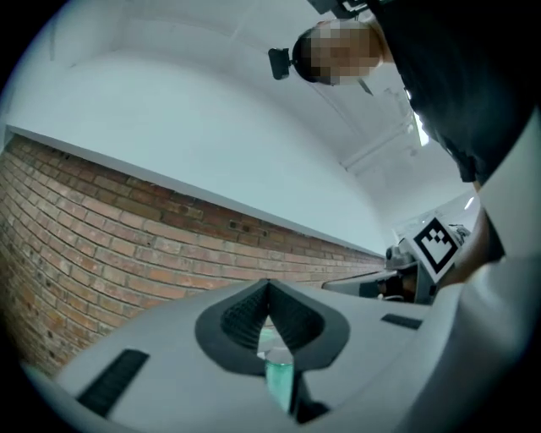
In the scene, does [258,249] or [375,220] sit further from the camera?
[375,220]

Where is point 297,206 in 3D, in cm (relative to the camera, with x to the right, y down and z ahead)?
(16.4, -6.3, 73.4)

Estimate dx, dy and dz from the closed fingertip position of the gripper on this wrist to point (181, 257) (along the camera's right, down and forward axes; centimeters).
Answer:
(-36.6, 10.8, 33.2)

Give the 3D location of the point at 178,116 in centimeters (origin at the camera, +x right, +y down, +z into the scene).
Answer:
(-48.2, -53.7, 47.9)

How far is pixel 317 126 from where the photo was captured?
5.230 ft

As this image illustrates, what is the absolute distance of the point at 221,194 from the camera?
1.608 feet

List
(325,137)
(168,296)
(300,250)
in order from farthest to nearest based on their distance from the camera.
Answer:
(325,137)
(300,250)
(168,296)

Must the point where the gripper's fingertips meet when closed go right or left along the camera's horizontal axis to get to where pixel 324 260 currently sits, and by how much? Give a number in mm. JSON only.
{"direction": "right", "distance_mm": 416}

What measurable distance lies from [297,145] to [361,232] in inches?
44.59

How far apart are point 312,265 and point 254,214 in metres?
0.56

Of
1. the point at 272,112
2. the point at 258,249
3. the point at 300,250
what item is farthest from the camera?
the point at 272,112

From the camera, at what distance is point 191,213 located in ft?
1.72

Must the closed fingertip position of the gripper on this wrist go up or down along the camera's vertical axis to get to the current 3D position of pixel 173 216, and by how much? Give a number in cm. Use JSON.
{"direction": "up", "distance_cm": 6.0}

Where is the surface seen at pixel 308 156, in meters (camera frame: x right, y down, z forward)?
(0.353, -0.564, 1.088)

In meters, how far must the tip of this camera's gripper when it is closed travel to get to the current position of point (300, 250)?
0.75

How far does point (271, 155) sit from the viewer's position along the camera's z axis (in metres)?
0.78

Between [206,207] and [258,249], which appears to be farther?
[258,249]

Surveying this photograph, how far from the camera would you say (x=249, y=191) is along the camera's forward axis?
1.886 feet

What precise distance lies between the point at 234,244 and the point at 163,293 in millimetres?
365

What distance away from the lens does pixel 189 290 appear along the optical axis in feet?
1.36

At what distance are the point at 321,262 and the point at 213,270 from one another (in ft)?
2.49

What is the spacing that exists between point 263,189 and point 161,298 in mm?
645

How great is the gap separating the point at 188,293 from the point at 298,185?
0.83 meters

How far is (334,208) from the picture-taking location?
1.00 meters

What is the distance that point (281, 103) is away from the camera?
1.36 m

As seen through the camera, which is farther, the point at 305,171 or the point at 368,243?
the point at 368,243

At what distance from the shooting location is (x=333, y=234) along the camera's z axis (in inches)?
33.73
